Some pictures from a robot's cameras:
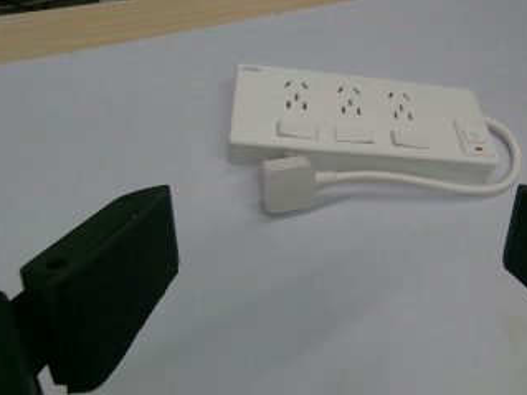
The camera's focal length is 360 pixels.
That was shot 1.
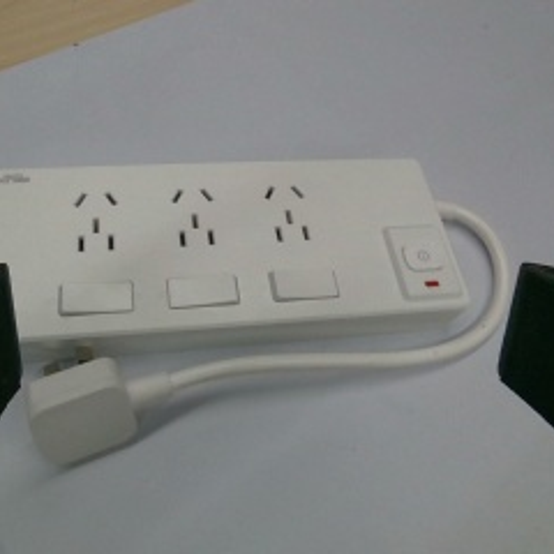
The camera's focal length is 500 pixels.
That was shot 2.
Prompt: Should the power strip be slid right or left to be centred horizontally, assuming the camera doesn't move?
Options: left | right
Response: right

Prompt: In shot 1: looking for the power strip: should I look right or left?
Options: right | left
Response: right

